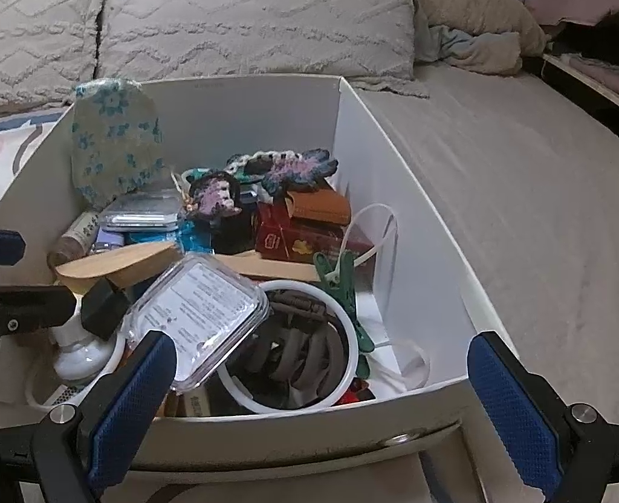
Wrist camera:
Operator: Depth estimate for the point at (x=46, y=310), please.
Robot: 12.7 centimeters.
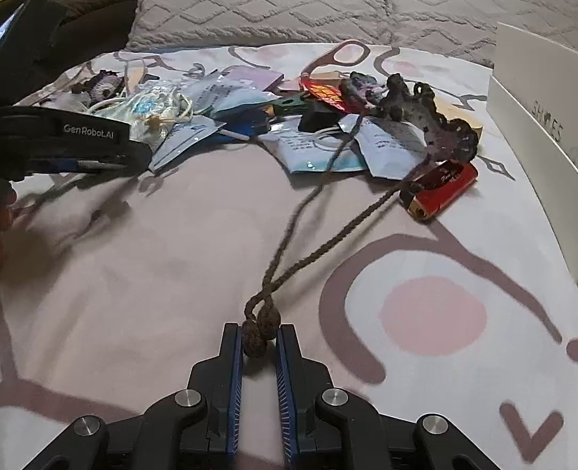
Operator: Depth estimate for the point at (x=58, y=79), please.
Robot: 43.2 centimeters.
